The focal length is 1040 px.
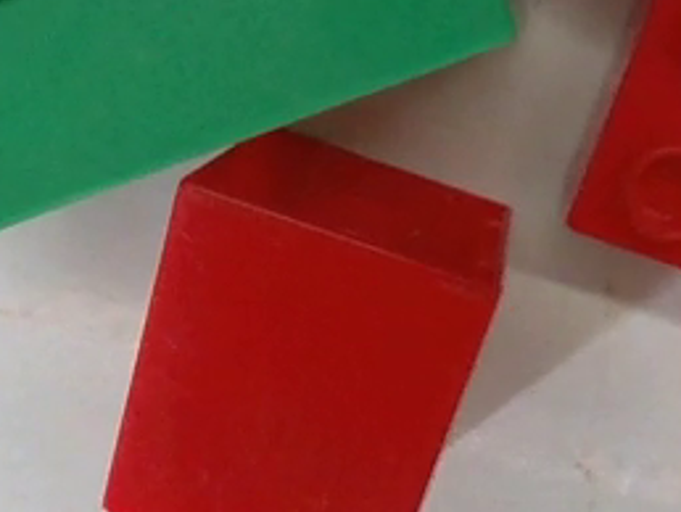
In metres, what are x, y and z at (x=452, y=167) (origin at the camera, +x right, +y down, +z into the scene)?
(0.013, -0.010, 0.123)

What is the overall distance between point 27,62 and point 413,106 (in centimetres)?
4.5

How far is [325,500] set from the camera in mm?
103

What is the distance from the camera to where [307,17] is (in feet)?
0.297

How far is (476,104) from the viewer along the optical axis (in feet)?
0.395

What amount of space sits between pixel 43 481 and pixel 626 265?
8.6 cm

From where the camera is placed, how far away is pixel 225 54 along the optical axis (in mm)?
93

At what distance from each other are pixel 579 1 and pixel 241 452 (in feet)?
0.201

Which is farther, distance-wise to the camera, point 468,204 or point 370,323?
point 468,204

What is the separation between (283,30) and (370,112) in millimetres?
33

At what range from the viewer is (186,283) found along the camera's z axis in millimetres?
100

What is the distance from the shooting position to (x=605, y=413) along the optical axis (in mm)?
128

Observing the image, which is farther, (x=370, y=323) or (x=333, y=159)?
(x=333, y=159)

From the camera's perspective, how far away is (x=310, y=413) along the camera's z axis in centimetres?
10.1

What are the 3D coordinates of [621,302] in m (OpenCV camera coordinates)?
(0.034, 0.006, 0.124)

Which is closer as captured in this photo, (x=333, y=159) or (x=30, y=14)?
(x=30, y=14)

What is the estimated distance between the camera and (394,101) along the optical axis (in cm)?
12.2

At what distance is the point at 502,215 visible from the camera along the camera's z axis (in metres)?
0.118

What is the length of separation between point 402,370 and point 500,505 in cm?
4.5

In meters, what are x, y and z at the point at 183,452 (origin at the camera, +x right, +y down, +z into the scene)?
(-0.016, 0.020, 0.105)
